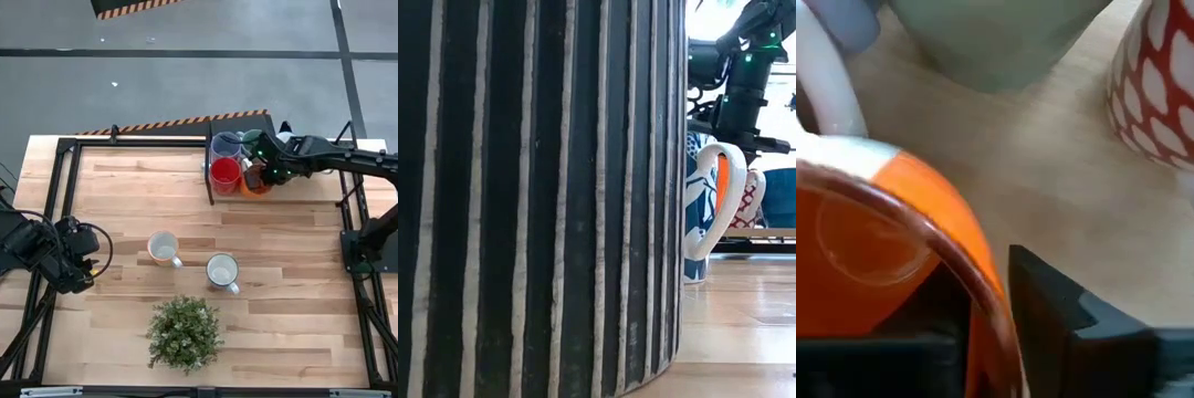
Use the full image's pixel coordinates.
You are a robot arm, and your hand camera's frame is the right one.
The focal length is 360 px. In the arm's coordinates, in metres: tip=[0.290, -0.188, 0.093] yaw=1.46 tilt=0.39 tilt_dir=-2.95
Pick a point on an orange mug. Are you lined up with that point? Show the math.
Orange mug: pixel (796, 275)
Spot straight below the gripper: (991, 261)
Error right in the image ≈ -0.067 m
Error up in the image ≈ -0.007 m
Image right, in the arm's axes = (cos(yaw), sin(yaw)) = (cos(1.46), sin(1.46)) = (0.111, 0.994)
Image up, in the arm's axes = (-sin(yaw), cos(yaw)) = (-0.994, 0.111)
Move = error right · image right + error up · image up = -0.067 · (0.111, 0.994) + (-0.007) · (-0.994, 0.111) = (0.000, -0.067) m
New position = tip + move = (0.290, -0.188) + (0.000, -0.067) = (0.290, -0.255) m
Distance to move = √(0.000² + (-0.067)²) = 0.067 m
Lined up (within 0.02 m)? 0.067 ≥ 0.02, so no
